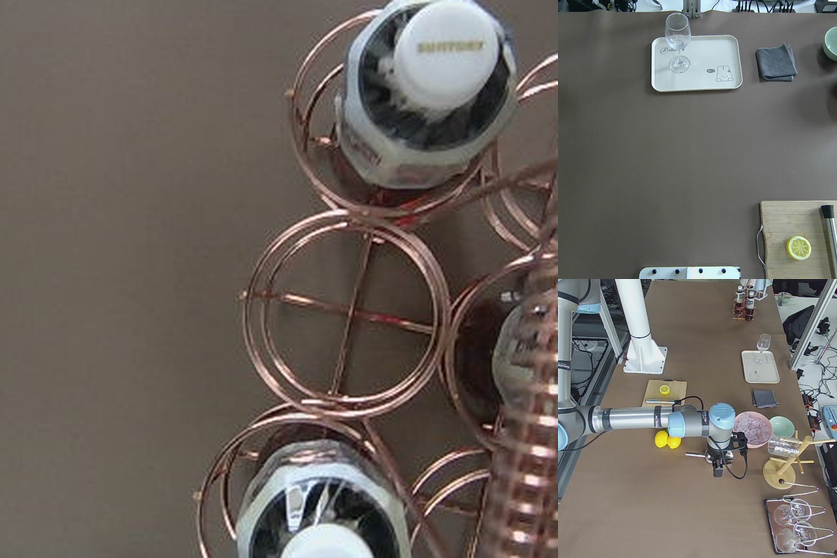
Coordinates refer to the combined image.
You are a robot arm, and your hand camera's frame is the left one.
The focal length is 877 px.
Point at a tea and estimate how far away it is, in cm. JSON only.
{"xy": [383, 117], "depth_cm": 30.2}
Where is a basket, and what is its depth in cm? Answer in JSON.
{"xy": [353, 327], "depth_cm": 48.2}
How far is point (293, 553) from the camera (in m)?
0.28
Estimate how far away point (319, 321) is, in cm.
48.5
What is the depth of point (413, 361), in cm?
47.6
